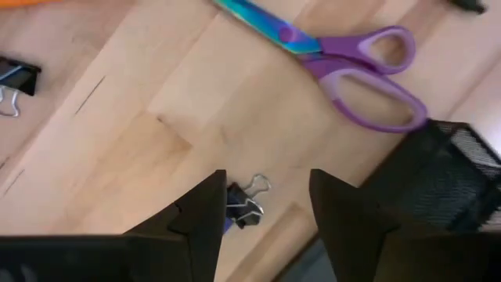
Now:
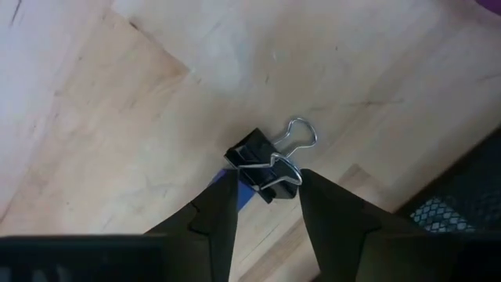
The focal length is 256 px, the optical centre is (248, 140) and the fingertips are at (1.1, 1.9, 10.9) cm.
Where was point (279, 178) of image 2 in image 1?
[249, 212]
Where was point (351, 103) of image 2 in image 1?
[289, 166]
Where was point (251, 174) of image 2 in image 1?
[231, 210]
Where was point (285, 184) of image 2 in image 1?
[253, 216]
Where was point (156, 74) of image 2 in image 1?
[171, 148]
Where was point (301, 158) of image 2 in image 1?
[261, 200]
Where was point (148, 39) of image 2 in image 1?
[167, 128]
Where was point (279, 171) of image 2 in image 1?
[249, 208]
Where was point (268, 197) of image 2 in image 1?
[241, 225]
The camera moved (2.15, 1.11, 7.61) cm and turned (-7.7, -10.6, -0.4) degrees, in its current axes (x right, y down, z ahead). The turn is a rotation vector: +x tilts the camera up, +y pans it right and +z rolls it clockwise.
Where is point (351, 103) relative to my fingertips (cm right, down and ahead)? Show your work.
Same point in image 1: (289, 166)
Lens distortion: small
Without the rotation = (289, 166) rotated by (7.7, 10.6, 0.4) degrees = (339, 132)
Parallax in y = 132 - 103 = 29 px
Pixels from centre = 132 - 140 = -8 px
Depth = (focal length * move down - pixels from centre * move ahead) / parallax = (256 * 1.11 - (-8) * 7.61) / 29 = (284.16 - (-60.88)) / 29 = 345.04 / 29 = 11.9 cm
Right of the camera = (x - centre x) * depth / focal length = (351 - 248) * 11.9 / 256 = 4.8 cm
Down from the camera = (y - centre y) * depth / focal length = (103 - 140) * 11.9 / 256 = -1.7 cm
Offset = (right, down, depth) - fingertips = (4.8, -1.7, 11.9) - (1.1, 1.9, 10.9) = (3.7, -3.6, 1.0) cm
Would the fingertips close on that exact spot? no
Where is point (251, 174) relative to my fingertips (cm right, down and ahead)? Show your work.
Same point in image 1: (231, 210)
Lens distortion: small
Without the rotation = (231, 210) rotated by (7.7, 10.6, 0.4) degrees = (278, 174)
Parallax in x = 278 - 251 = 27 px
Pixels from centre = 278 - 248 = 30 px
Depth = (focal length * move right - pixels from centre * move ahead) / parallax = (256 * 2.15 - 30 * 7.61) / 27 = (550.4 - 228.3) / 27 = 322.1 / 27 = 11.9 cm
Right of the camera = (x - centre x) * depth / focal length = (251 - 248) * 11.9 / 256 = 0.1 cm
Down from the camera = (y - centre y) * depth / focal length = (174 - 140) * 11.9 / 256 = 1.6 cm
Offset = (right, down, depth) - fingertips = (0.1, 1.6, 11.9) - (1.1, 1.9, 10.9) = (-1.0, -0.3, 1.0) cm
Would the fingertips close on that exact spot? maybe
